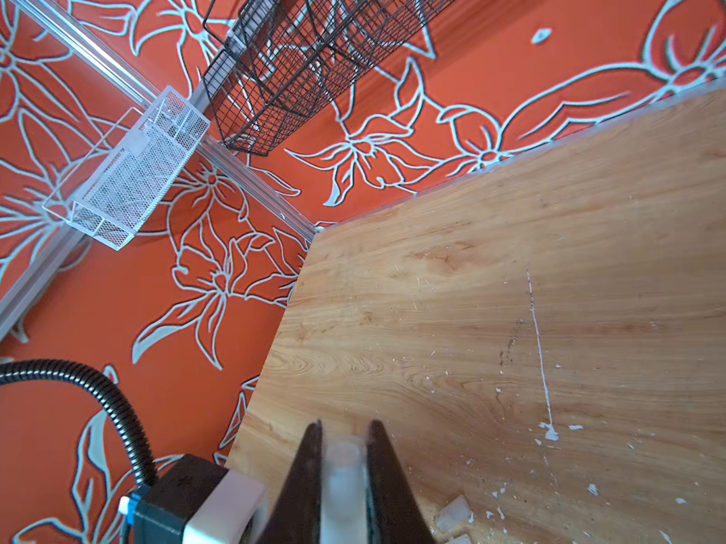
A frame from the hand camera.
Along the camera's viewing axis, the cap at (344, 476) is 85 millimetres out.
Between the point at (396, 251) and the point at (481, 42), the greater distance from the camera belongs to the point at (396, 251).
Along the camera's viewing axis, the point at (258, 464) is 537 millimetres out.
The segment joining the cap at (344, 476) and the point at (116, 93) has a length of 802 millimetres.
Between the point at (348, 280) and the point at (287, 70), the object deeper in the scene is the point at (348, 280).
The point at (419, 189) lies at roughly 638 millimetres from the camera.
